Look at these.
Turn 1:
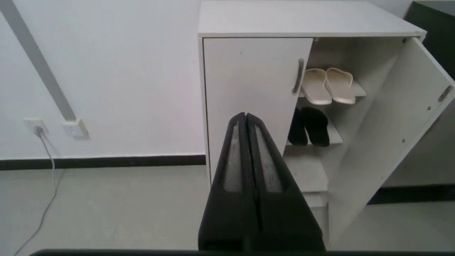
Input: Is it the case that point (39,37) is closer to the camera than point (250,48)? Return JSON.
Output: {"value": false}
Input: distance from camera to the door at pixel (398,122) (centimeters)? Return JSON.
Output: {"value_cm": 60.2}
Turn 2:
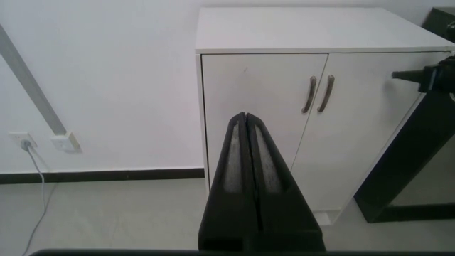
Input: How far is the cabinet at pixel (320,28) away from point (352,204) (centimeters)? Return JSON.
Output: {"value_cm": 86.4}
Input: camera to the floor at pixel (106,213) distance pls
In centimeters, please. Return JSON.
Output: {"value_cm": 101.8}
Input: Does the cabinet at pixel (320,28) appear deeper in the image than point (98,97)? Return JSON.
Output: {"value": false}
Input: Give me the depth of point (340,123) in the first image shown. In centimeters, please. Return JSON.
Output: {"value_cm": 87.5}
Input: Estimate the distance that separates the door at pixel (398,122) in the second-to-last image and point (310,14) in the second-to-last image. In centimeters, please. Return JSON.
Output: {"value_cm": 36.6}
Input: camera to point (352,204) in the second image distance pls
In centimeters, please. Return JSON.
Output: {"value_cm": 105.5}
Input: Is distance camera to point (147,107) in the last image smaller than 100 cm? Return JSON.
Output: {"value": true}
